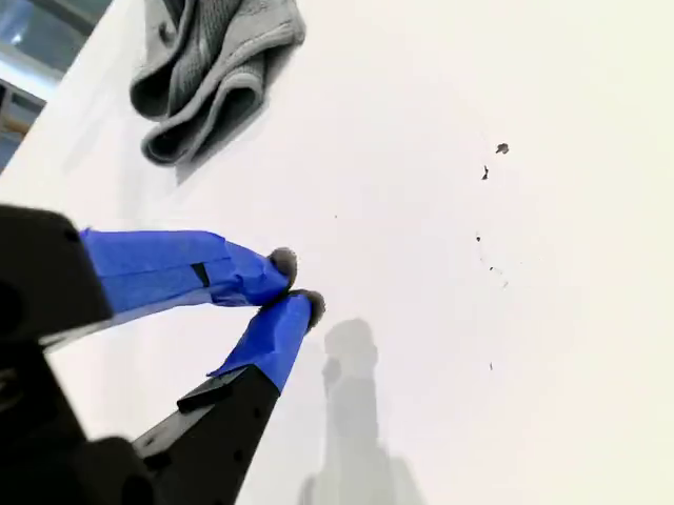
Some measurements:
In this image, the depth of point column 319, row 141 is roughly 0.20 m.
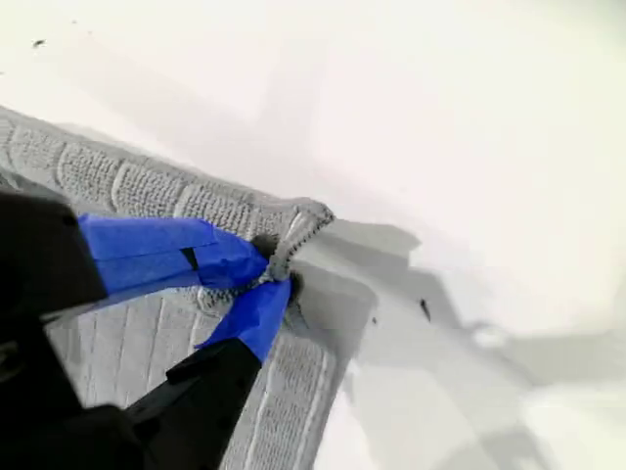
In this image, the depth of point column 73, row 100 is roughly 0.21 m.
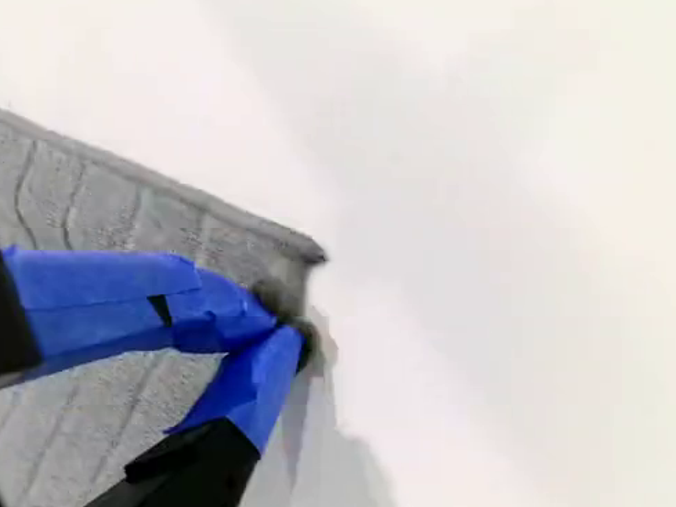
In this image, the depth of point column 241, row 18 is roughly 0.16 m.
